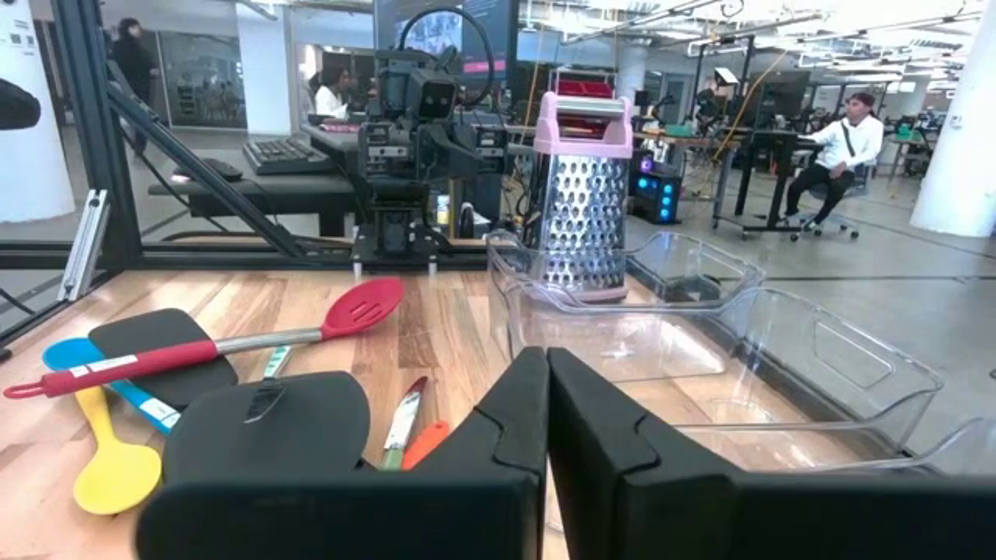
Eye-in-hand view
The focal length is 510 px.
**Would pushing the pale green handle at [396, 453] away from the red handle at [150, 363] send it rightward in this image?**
yes

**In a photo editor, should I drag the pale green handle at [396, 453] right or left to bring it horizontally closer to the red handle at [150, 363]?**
left

